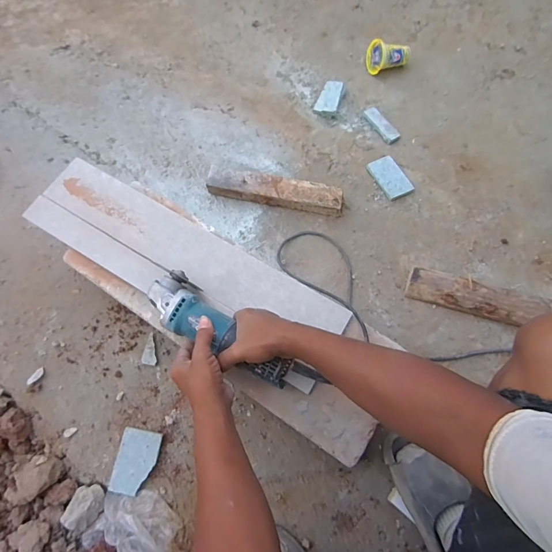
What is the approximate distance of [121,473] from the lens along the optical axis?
0.626 metres

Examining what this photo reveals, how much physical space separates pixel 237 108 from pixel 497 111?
1.996ft

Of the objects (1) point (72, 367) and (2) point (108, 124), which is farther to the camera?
(2) point (108, 124)

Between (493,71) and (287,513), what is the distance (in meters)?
1.078

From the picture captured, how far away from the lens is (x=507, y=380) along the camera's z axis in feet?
1.181

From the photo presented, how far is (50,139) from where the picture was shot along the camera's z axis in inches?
34.35

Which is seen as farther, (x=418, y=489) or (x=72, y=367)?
(x=72, y=367)

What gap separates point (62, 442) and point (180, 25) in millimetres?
1053

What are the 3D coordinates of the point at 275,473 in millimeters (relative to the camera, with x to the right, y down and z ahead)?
(0, 338, 624)

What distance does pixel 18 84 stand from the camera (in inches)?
36.85

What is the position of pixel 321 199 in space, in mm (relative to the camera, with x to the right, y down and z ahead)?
(93, -156, 749)

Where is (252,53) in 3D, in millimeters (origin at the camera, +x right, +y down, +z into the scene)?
(-62, -580, 954)

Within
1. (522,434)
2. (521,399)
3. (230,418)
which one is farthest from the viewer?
(230,418)

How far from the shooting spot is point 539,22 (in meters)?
0.961

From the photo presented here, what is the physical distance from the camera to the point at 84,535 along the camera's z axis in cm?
60.2

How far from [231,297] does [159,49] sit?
76.9cm

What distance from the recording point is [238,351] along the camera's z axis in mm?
479

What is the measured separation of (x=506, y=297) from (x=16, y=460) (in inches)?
36.42

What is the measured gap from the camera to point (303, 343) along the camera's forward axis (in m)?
0.435

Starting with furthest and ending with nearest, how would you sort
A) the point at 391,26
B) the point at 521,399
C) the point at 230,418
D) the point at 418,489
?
the point at 391,26 > the point at 418,489 > the point at 230,418 > the point at 521,399

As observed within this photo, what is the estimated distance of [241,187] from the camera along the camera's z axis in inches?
29.90

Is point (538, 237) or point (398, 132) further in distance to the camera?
point (398, 132)

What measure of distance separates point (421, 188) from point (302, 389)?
50.7 cm
